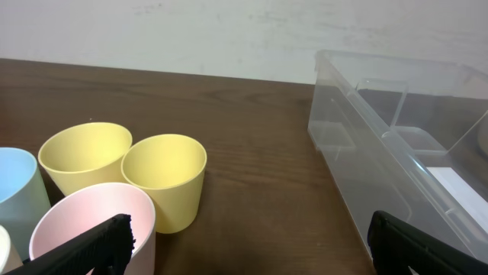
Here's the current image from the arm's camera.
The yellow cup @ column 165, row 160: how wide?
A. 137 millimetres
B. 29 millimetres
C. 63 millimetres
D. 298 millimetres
C.
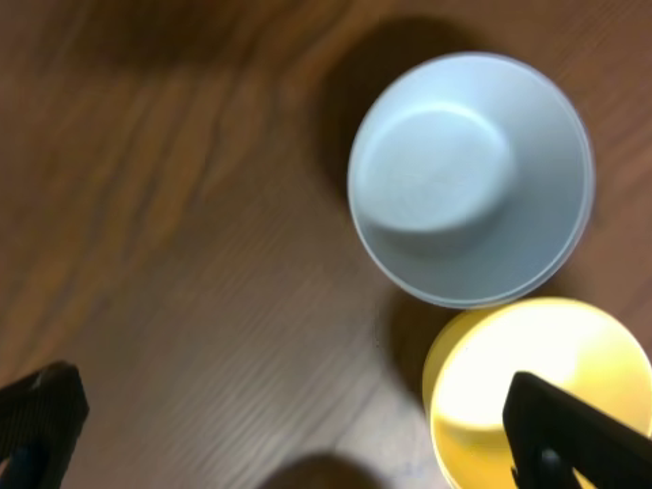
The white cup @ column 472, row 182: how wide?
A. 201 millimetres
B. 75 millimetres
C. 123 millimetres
C.
